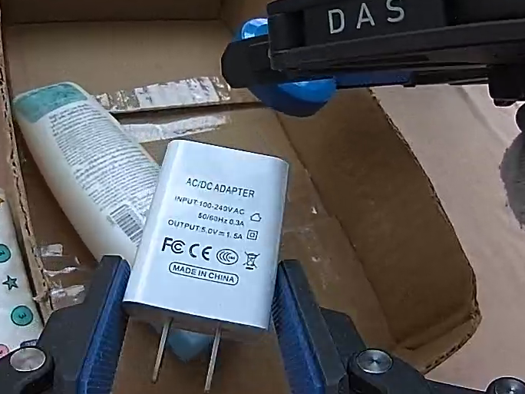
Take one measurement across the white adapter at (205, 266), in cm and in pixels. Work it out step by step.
Actual span ≈ 3.4 cm
Opposite edges: (136, 254), (275, 278)
Apparent span = sqrt((275 - 136)^2 + (278 - 254)^2) = 141 px
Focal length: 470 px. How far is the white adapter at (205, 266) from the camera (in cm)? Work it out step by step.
Distance = focal length * actual span / apparent span = 470 * 3.4 / 141 = 11.3 cm
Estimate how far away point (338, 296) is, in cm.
21.7
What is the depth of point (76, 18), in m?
0.279
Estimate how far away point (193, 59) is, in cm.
29.1
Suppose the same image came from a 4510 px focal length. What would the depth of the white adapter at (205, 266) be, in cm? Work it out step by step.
Distance = focal length * actual span / apparent span = 4510 * 3.4 / 141 = 108.8 cm
